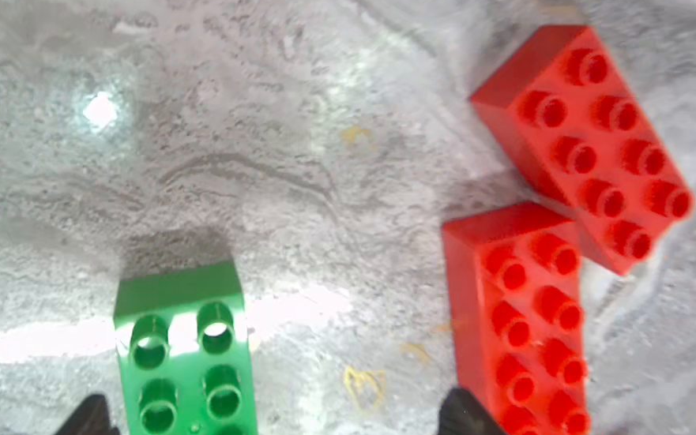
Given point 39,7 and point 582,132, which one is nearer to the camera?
point 39,7

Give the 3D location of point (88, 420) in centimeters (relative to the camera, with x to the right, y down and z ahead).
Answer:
(-4.2, 3.0, 8.7)

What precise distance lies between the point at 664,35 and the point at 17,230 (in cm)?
20.0

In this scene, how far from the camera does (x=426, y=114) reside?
158mm

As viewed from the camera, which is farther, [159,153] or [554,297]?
[554,297]

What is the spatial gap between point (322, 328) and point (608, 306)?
10.1 centimetres

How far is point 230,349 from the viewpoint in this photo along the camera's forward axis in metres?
0.134

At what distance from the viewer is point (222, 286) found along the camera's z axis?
0.454 ft

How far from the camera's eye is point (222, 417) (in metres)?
0.139

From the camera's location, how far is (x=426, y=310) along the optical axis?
178 millimetres

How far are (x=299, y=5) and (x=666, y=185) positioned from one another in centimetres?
11.6

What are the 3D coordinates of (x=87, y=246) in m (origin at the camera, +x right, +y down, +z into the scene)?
(-0.069, 0.007, 0.137)

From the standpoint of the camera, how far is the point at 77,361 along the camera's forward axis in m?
0.146

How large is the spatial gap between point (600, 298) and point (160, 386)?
14.6cm

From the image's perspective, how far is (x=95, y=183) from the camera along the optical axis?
0.133 m

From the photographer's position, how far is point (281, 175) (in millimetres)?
149

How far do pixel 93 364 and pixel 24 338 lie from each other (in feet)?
0.064

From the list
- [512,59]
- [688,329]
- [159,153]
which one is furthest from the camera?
[688,329]

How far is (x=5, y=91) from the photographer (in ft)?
0.390

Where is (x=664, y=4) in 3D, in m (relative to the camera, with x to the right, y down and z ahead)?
(0.099, -0.064, 0.174)

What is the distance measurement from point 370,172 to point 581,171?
57 mm

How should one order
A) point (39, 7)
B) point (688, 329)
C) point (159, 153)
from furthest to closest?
point (688, 329) > point (159, 153) > point (39, 7)
